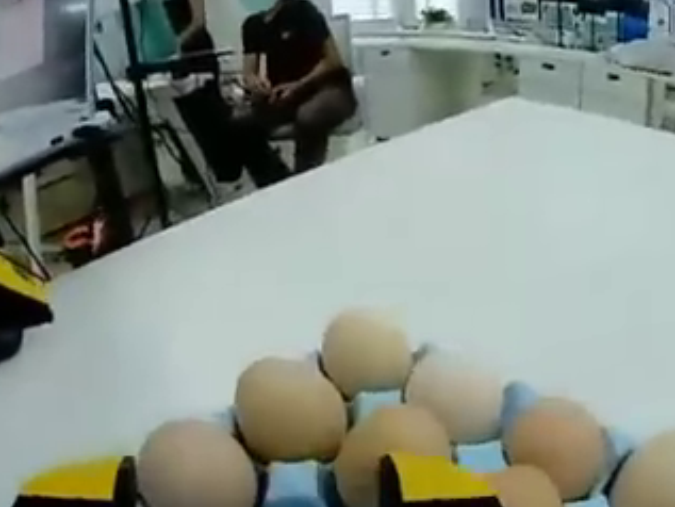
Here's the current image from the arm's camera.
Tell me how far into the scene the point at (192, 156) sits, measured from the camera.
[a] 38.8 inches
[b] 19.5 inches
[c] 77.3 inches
c

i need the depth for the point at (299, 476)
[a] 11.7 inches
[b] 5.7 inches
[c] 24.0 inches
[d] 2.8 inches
b

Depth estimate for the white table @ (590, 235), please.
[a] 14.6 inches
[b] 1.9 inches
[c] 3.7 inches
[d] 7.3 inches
a

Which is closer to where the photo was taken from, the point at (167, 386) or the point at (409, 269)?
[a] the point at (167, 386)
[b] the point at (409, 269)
a

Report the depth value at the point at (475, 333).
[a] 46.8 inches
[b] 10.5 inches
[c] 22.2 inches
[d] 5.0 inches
b

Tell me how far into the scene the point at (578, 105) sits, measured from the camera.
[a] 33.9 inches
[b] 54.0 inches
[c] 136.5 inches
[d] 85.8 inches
d

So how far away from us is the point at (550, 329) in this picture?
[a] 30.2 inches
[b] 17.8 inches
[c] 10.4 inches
c

